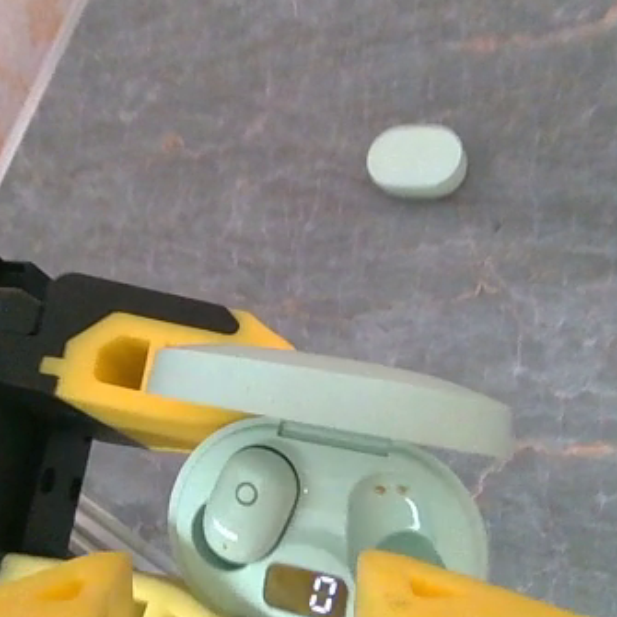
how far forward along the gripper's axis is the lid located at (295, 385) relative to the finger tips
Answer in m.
0.019 m
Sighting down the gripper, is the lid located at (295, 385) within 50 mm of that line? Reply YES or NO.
YES
